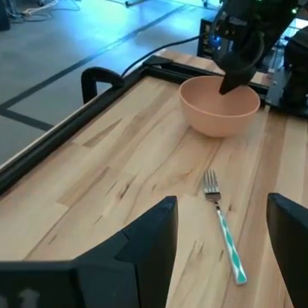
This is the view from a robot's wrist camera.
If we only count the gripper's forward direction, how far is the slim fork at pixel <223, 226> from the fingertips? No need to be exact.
23 centimeters forward.

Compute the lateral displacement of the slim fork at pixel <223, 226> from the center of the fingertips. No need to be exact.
It's 3 centimeters right.

